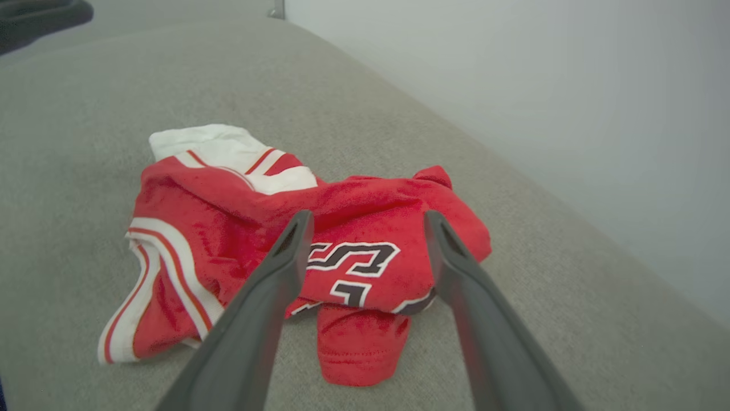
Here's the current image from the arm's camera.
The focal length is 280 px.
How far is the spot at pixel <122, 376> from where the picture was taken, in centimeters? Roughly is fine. ~16 cm
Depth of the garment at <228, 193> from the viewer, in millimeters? ~188 mm
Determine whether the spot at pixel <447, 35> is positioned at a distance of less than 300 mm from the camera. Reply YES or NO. NO
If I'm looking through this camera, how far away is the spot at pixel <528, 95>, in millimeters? ~467 mm
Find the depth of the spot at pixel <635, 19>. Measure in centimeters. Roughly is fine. ~34 cm
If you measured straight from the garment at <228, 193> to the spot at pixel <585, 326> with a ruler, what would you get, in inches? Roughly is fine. ~12 in
